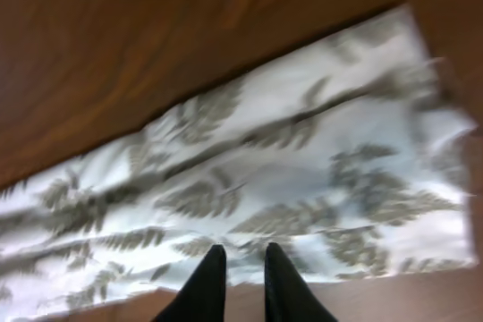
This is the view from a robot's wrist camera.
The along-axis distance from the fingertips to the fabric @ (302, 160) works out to 16.1 cm.
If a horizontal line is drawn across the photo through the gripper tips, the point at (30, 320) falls below it.
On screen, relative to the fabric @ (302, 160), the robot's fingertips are lower.
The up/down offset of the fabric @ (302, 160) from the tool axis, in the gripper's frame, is 3.6 cm down.
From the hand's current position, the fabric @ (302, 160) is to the right.
